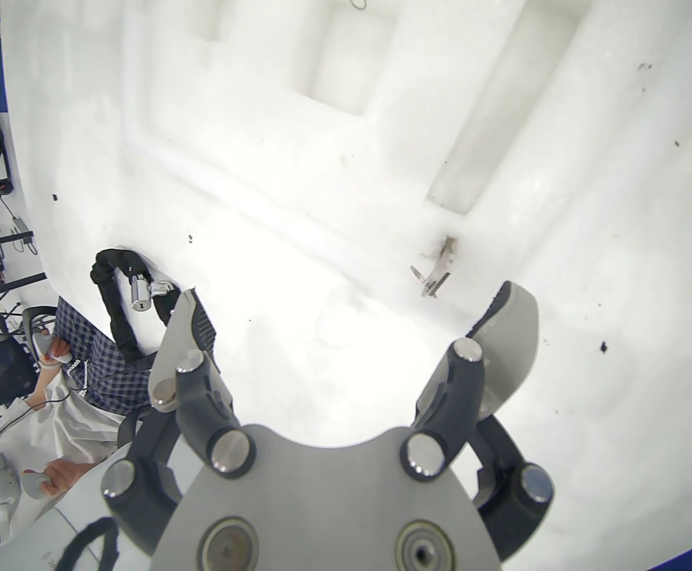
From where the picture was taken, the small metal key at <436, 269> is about 14.6 centimetres away.
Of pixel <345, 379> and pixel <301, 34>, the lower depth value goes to pixel <301, 34>.
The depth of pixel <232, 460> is 5.2 centimetres.
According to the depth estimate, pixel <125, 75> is 17.4 centimetres from the camera.
